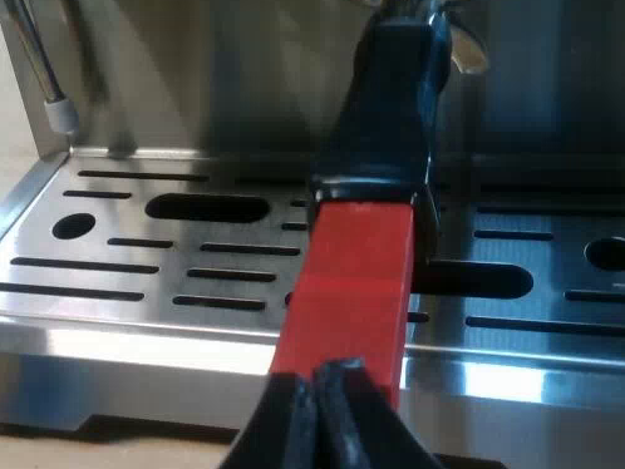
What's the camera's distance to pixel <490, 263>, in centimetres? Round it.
29 cm.
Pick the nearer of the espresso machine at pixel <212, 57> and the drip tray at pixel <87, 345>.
The drip tray.
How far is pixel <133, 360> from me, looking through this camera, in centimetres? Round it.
28 cm.
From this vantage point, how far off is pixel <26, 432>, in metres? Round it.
0.32 m.
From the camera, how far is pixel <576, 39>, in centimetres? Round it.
30 cm.
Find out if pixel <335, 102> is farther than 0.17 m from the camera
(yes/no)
Yes.
